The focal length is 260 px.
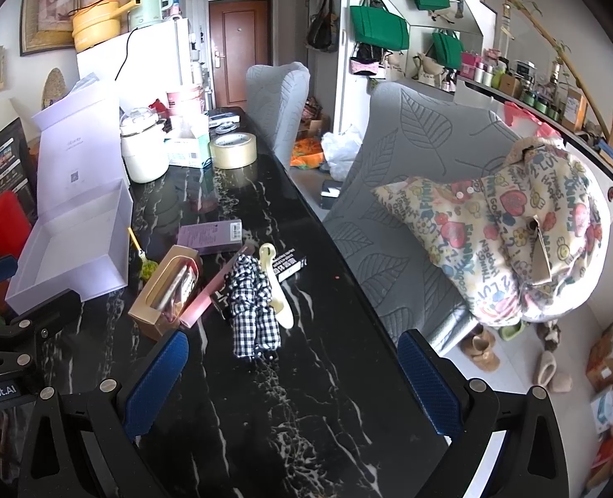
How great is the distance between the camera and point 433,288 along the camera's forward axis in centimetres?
36.3

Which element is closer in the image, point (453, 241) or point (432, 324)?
point (453, 241)

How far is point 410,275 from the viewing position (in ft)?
1.32

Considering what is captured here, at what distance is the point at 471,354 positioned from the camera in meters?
0.92

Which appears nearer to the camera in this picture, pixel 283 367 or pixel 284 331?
pixel 283 367

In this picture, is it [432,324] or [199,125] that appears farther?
[199,125]

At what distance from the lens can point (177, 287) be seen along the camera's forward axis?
23.9cm

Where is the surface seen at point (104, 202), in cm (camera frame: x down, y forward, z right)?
(-9.4, 36.8, -38.4)

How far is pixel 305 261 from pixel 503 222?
248 mm

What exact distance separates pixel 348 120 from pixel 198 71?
1241 millimetres

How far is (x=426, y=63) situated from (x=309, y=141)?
4.430ft

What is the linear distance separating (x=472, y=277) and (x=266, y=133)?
65.7cm

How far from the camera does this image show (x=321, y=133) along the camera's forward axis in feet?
7.04

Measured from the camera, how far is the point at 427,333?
360 mm

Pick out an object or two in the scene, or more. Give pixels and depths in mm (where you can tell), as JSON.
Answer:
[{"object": "cream handle", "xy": [282, 308], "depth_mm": 232}, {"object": "purple flat box", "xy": [209, 236], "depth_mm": 323}, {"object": "open lilac gift box", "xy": [71, 259]}, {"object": "tan windowed box", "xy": [166, 292], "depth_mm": 230}]

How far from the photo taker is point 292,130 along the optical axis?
2.046ft

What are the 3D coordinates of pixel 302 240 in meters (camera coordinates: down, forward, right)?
(-0.011, 0.349, -0.005)

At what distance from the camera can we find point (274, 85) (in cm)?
69.6
